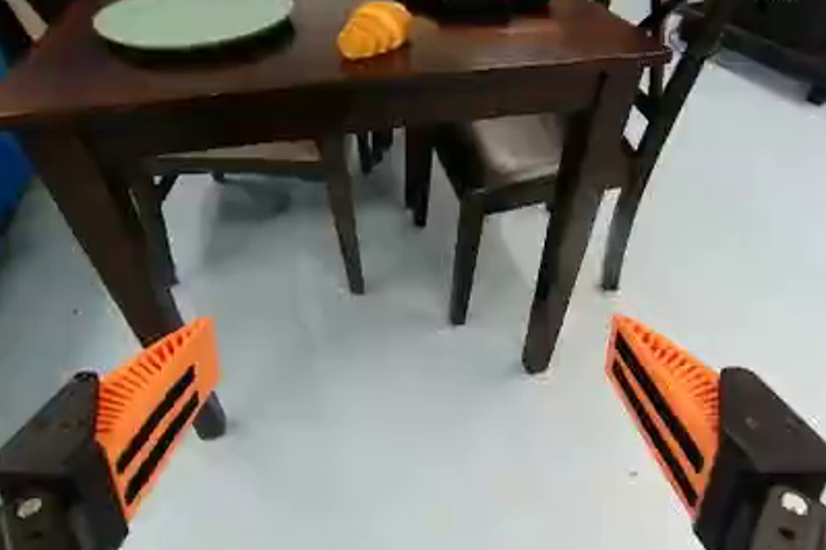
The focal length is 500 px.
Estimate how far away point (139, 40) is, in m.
0.594
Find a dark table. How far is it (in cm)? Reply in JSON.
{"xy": [328, 87], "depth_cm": 55.7}
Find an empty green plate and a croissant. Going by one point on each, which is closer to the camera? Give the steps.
Empty green plate: pixel (195, 17), depth ≈ 67.4 cm
Croissant: pixel (373, 29), depth ≈ 58.3 cm
Comparison: 58.3 < 67.4
Answer: croissant
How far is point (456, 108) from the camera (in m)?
0.613
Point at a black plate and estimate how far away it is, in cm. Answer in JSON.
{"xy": [441, 1], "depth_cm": 74.5}
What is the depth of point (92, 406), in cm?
11.8
